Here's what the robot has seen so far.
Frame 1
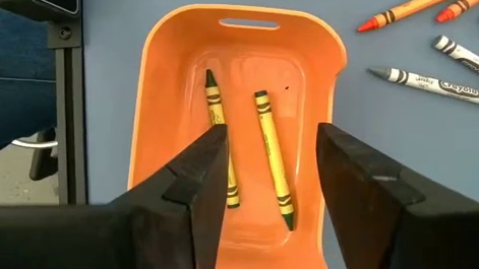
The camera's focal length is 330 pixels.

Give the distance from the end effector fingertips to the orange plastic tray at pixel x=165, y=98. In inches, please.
4.1 inches
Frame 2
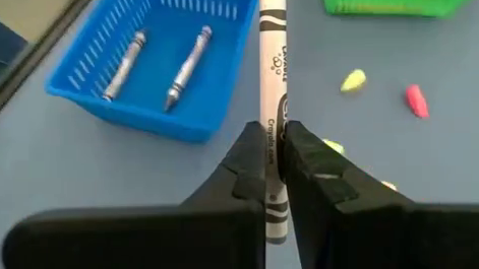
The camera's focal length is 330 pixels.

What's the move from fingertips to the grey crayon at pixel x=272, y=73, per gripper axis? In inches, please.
0.1 inches to the left / 0.9 inches up / 0.1 inches forward
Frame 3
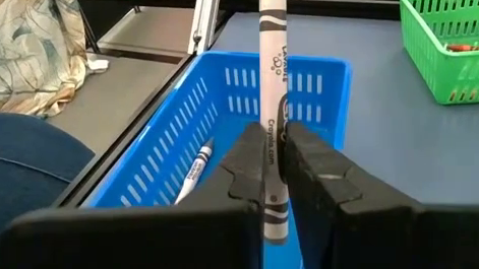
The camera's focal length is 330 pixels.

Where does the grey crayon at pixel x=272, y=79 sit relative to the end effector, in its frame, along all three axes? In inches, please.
0.1 inches to the left / 0.9 inches up / 0.0 inches forward
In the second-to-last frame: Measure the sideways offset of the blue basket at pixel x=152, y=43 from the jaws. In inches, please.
3.6 inches to the left
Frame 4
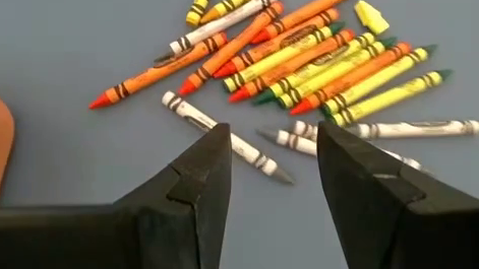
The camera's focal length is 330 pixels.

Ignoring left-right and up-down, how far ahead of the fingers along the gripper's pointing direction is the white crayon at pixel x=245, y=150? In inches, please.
2.8 inches
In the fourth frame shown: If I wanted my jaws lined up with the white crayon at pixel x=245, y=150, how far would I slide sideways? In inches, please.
0.4 inches to the left
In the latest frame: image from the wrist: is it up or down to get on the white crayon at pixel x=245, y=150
down
